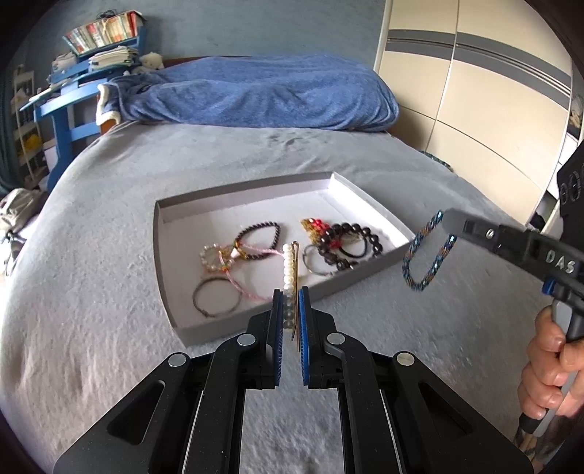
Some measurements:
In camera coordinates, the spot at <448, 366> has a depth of 16.2 cm.
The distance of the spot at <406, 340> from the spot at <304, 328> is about 16.3 cm.
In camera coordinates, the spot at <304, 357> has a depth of 7.4 cm.
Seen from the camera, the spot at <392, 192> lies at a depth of 45.1 cm.
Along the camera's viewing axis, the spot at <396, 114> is 89.6 cm out.
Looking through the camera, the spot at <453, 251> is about 31.4 cm away.
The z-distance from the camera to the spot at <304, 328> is 8.6 cm.
